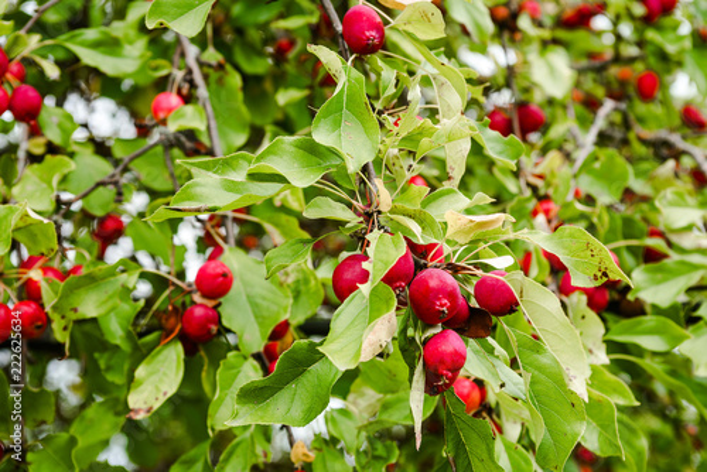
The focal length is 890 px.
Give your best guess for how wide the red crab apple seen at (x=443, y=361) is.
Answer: 1.7 cm
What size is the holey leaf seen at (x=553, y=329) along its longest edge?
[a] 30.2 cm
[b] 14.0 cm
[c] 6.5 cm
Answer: c
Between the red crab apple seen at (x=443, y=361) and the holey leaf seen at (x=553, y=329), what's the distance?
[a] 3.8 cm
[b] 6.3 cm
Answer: b
